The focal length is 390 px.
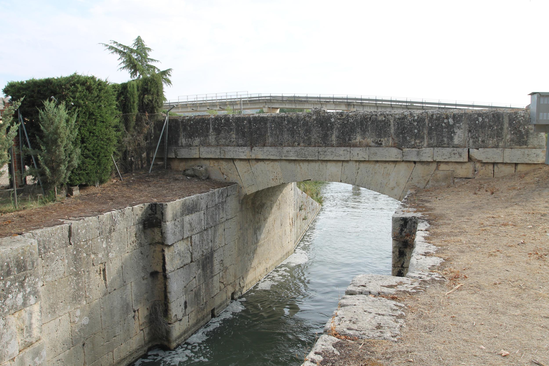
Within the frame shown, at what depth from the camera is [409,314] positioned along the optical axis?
2828 mm

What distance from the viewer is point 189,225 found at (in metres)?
7.40

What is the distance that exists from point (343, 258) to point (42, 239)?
29.2ft

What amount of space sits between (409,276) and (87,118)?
704cm

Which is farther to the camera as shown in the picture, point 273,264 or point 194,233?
point 273,264

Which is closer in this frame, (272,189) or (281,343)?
(281,343)

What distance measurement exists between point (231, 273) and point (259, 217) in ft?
6.55

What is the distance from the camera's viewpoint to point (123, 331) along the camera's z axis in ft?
20.5

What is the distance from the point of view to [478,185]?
7.07m

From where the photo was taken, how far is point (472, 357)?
2295 millimetres

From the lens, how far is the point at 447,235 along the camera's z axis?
450 cm

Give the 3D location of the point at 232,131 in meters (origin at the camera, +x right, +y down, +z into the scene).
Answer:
(-0.98, -1.21, 9.25)

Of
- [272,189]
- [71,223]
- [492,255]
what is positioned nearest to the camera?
[492,255]

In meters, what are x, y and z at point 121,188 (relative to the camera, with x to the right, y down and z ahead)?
(-3.31, 0.11, 8.47)

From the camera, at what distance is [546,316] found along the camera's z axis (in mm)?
2697

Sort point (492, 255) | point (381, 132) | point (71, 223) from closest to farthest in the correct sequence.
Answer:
1. point (492, 255)
2. point (71, 223)
3. point (381, 132)

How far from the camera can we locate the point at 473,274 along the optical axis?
11.3 ft

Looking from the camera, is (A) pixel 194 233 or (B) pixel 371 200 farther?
(B) pixel 371 200

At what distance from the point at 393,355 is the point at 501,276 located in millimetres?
1624

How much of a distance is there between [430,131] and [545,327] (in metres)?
5.58

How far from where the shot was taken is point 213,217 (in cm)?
829

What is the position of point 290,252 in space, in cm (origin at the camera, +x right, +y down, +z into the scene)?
(54, 232, 1303)

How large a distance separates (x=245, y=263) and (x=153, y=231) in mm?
3419
